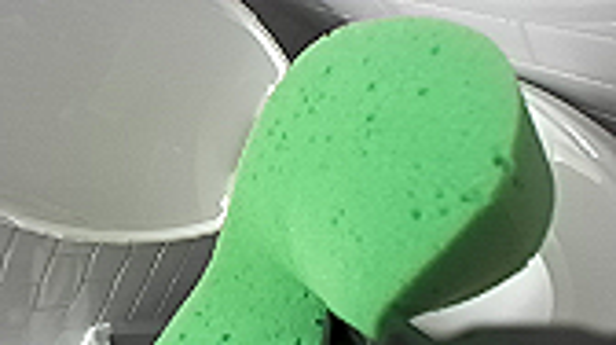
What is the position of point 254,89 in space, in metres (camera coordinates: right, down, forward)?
(-0.065, -0.125, 0.466)

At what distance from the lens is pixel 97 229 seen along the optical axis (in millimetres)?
409

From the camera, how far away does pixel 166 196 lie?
0.46m

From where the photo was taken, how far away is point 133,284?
0.82 meters

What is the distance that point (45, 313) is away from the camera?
0.71m

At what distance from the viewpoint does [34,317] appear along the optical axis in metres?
0.70

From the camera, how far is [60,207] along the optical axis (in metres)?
0.39

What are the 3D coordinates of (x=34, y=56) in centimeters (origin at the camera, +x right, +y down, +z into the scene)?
(-29.3, -13.1, 35.2)

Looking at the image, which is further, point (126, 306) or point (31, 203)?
point (126, 306)

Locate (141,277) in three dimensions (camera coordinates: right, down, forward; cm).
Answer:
(-41.2, 26.5, 83.2)

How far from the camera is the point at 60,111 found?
1.251 feet

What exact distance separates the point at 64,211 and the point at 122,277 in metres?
0.49

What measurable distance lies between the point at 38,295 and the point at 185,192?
0.52 meters

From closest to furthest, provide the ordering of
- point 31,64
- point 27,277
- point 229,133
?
point 31,64 < point 229,133 < point 27,277

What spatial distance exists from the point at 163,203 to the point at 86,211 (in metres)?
0.09

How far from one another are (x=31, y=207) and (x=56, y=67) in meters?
0.17

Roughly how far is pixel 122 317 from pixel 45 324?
0.16 meters

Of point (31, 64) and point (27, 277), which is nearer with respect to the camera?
point (31, 64)

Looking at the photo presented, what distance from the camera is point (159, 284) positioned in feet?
2.86

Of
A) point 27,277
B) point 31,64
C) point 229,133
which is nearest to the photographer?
point 31,64

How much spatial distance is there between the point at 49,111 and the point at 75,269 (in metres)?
0.50

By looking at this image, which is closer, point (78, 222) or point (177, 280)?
point (78, 222)

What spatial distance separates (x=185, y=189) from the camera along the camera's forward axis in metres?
0.47
